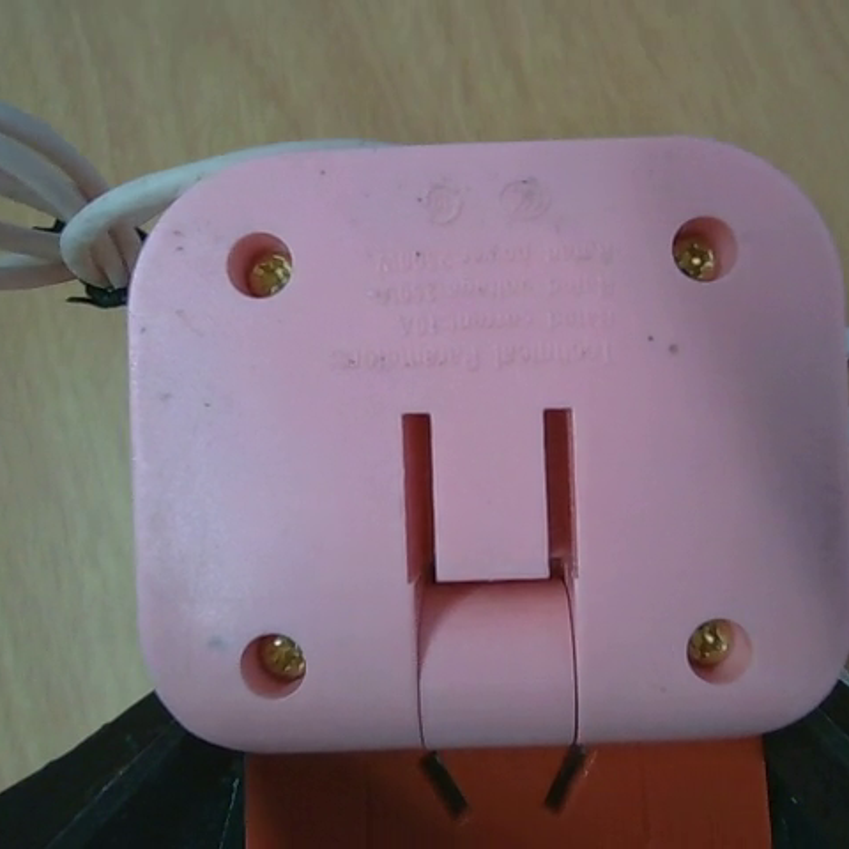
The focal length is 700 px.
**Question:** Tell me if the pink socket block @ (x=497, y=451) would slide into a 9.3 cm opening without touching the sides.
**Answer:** Yes.

